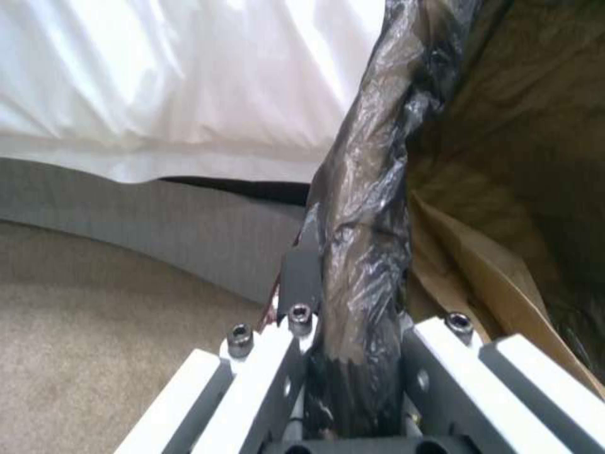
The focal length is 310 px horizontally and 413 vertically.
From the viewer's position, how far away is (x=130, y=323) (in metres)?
0.519

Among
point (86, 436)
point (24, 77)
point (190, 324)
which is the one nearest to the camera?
point (24, 77)

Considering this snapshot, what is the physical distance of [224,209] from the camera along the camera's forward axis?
49.1 centimetres

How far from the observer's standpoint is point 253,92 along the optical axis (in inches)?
11.07

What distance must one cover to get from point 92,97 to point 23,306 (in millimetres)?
398

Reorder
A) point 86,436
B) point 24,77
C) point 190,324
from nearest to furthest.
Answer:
1. point 24,77
2. point 86,436
3. point 190,324

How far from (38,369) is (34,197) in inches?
8.79

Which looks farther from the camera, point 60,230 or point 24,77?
point 60,230

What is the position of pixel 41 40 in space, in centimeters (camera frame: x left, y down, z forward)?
(20.9, -11.5, 24.6)

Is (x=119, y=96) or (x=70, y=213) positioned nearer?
(x=119, y=96)

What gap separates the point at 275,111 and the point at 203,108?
0.067 meters

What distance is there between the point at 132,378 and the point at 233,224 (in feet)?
0.773

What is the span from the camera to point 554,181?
0.191 metres

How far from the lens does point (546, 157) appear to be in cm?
18.8

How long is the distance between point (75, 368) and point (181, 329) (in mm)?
153

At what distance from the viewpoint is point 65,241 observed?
0.574m

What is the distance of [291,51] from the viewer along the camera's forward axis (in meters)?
0.268

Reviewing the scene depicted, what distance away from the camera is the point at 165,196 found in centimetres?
49.6

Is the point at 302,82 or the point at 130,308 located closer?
the point at 302,82

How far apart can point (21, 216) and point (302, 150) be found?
0.563 meters

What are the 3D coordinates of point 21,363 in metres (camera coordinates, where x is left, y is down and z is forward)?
(0.407, 0.147, 0.444)

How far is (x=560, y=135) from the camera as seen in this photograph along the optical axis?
7.26 inches

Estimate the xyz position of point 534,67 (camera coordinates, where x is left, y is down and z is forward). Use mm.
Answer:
(-132, -69, 171)
